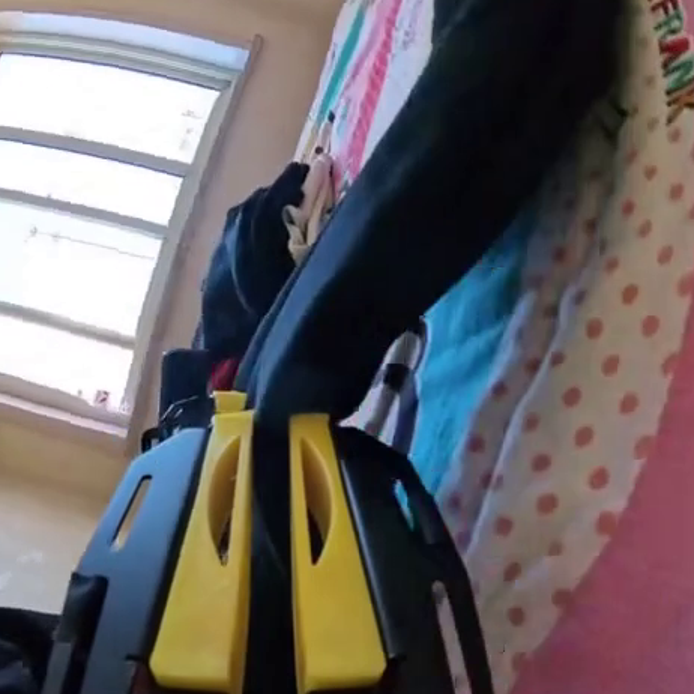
> distance camera the spot at (x=283, y=140)
Answer in metres. Answer in JSON.
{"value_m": 1.65}
> Report the depth value at the spot at (x=50, y=374). Answer in metres. Answer in JSON.
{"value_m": 1.54}
> does the camera sit more than 3 meters from the spot at (x=96, y=377)
Answer in JSON.
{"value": false}
> From the camera, how far is the spot at (x=44, y=544) (metres)? Answer in JSON.
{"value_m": 1.05}
> Which object, the spot at (x=39, y=567) or the spot at (x=17, y=238), has more distance to the camera? Answer in JSON.
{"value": "spot at (x=17, y=238)"}
